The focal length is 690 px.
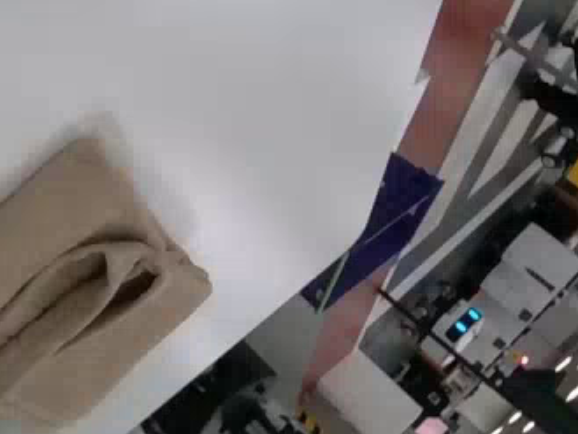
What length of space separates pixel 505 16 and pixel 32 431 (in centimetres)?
352.7

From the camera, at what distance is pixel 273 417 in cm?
349.7

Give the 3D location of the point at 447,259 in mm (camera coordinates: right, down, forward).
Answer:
(1652, 447, 7520)

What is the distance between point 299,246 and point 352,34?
0.320 meters

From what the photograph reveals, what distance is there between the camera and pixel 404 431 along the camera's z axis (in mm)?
7059

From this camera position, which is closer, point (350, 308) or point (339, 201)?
point (339, 201)

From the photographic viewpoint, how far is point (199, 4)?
0.390 m

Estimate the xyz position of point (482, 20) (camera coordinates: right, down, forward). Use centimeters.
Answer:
(93.0, -95.8, 345.9)

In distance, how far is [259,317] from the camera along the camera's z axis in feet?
2.945

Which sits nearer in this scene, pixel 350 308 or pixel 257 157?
pixel 257 157

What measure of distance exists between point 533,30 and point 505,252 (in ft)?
15.375

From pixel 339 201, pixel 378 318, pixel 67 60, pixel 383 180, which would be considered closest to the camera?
pixel 67 60

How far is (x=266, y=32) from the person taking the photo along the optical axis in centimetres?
46.1

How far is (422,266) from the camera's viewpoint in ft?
22.004

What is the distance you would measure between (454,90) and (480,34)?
1.274ft

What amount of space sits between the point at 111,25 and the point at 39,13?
0.047 meters

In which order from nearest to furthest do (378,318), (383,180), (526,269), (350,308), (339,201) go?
(339,201) → (383,180) → (350,308) → (378,318) → (526,269)

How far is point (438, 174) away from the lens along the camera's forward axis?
4.887 meters

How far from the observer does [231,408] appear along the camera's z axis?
3.332 meters

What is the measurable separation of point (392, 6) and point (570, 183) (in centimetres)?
896.0

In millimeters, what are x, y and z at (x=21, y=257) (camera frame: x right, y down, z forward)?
(-161, 24, 403)

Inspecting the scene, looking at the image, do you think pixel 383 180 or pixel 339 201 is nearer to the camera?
pixel 339 201

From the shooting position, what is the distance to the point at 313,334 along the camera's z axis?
520.0 cm
